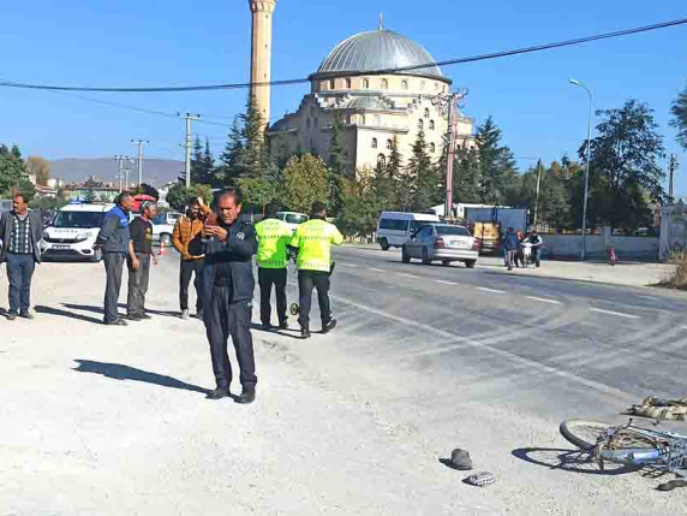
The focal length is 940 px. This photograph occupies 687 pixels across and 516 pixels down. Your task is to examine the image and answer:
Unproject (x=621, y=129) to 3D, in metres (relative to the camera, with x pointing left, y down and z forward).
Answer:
(-23.25, -10.75, 77.98)

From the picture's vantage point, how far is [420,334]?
557 inches

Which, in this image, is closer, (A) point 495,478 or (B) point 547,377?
(A) point 495,478

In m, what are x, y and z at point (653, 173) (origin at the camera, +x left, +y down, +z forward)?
(-26.15, -7.08, 78.48)

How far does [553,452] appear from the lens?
7012mm

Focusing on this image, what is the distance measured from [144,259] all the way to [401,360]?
16.6 ft

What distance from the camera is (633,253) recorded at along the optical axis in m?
63.2

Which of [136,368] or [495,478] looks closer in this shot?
[495,478]

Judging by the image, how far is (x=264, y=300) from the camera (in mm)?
14301

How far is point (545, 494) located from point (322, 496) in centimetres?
143

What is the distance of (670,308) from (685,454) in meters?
13.4

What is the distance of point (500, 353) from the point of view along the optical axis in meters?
12.3

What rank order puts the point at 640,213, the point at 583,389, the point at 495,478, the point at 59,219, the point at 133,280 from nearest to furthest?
the point at 495,478, the point at 583,389, the point at 133,280, the point at 59,219, the point at 640,213

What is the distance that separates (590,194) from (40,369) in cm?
7383

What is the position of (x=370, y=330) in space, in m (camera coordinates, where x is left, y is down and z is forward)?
(-0.43, 1.14, 14.78)

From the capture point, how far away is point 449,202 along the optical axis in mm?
63490

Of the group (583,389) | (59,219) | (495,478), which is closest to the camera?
(495,478)

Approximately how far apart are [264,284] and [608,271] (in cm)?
3269

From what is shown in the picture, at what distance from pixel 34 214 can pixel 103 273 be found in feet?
37.5

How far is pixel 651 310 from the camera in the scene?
60.2 feet

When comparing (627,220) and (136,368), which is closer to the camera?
(136,368)

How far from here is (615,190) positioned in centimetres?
7879

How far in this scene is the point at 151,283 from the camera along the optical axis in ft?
76.3
